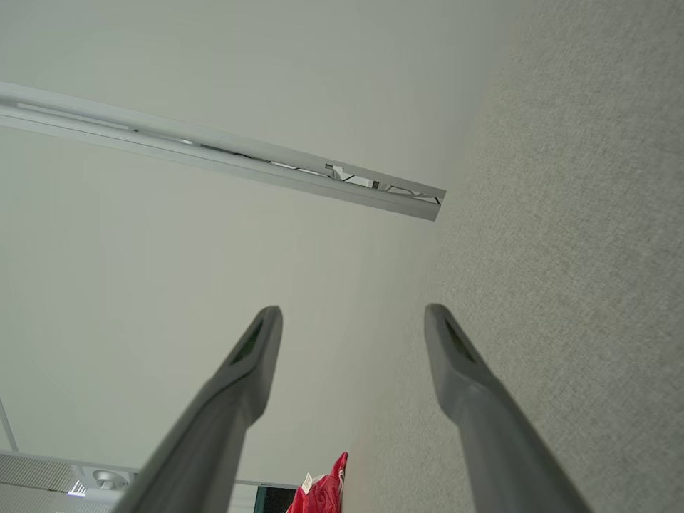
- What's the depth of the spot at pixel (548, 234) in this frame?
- 8.1 in
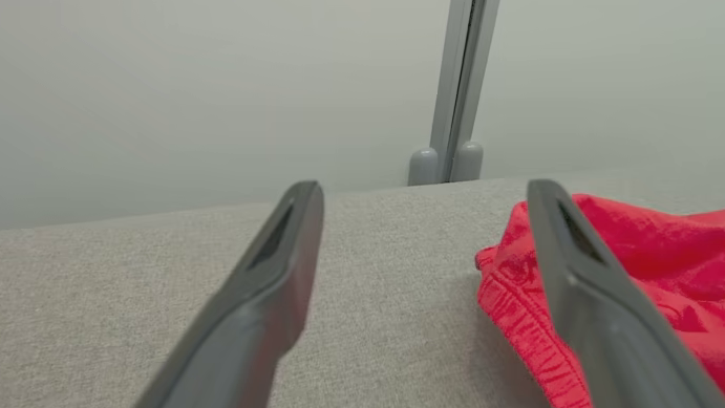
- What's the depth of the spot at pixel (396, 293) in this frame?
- 11.6 in
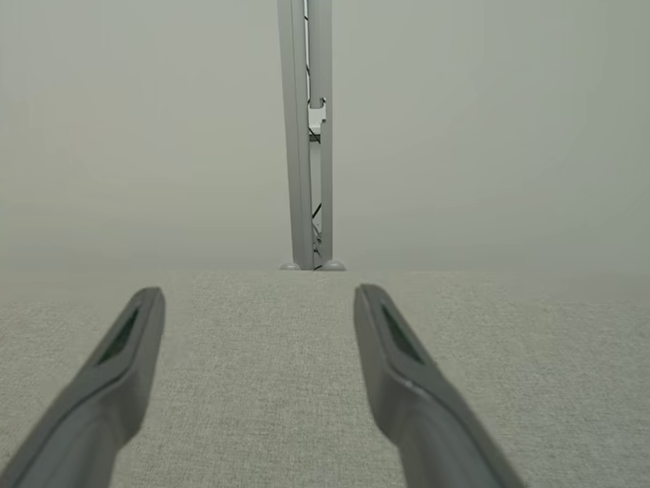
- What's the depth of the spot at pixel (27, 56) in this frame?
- 26.0 in
